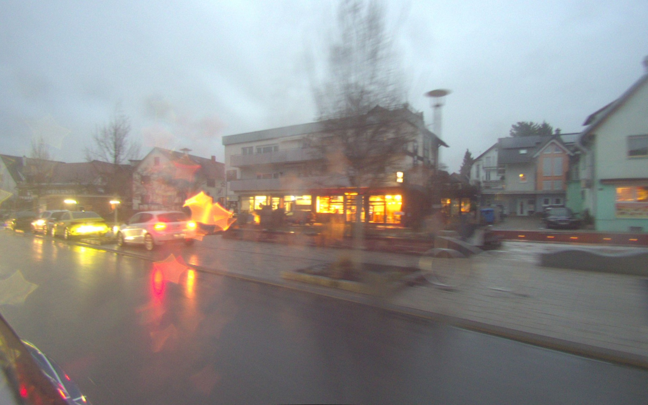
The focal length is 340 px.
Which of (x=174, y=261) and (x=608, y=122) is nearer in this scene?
(x=174, y=261)

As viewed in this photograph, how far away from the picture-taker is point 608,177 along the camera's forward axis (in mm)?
21455

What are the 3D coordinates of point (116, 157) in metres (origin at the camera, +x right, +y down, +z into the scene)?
(-9.75, -2.04, 16.26)

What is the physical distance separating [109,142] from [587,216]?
106 feet

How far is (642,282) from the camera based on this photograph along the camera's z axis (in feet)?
20.7

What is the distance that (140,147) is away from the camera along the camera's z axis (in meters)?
16.7

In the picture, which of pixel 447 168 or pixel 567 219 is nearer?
pixel 447 168

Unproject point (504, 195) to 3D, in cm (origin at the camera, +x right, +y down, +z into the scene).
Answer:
(2316, -69, 4202)

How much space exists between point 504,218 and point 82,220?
32.6 m

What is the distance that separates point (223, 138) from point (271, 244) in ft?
102

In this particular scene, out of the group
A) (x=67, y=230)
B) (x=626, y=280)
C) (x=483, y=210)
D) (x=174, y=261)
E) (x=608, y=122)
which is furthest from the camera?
(x=483, y=210)

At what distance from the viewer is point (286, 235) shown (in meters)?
13.5

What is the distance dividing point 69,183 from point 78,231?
4490 centimetres

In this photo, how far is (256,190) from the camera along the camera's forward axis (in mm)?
37216

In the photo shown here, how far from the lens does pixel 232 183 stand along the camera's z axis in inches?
1550

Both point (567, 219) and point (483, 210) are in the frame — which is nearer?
point (567, 219)

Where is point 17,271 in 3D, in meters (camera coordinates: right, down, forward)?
(-7.51, 1.69, 8.38)

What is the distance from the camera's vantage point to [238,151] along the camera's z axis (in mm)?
40955

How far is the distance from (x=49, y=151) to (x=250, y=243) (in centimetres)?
2127

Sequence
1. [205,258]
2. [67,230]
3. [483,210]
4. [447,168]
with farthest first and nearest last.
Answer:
[483,210] → [67,230] → [447,168] → [205,258]

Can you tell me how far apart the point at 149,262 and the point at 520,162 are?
1628 inches

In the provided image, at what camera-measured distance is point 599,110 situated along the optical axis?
81.0 ft

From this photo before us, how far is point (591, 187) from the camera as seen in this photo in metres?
23.5
